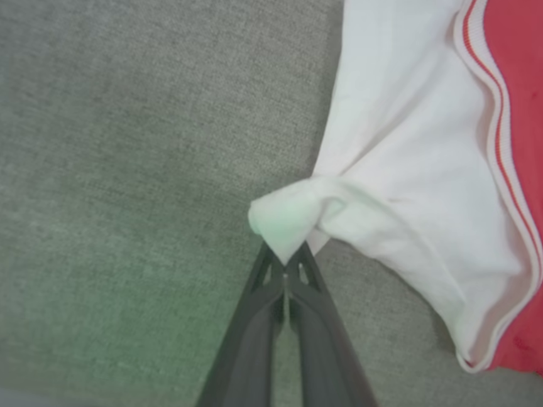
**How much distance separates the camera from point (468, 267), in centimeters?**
Roughly 12.4 centimeters.

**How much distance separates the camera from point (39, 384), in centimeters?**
Roughly 10.2 centimeters.

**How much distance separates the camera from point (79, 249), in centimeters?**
Roughly 10.6 centimeters.

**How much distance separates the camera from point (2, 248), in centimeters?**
Roughly 10.1 centimeters.

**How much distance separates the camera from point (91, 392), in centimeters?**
Roughly 10.6 centimeters.

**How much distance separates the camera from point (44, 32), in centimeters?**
Roughly 9.6 centimeters.

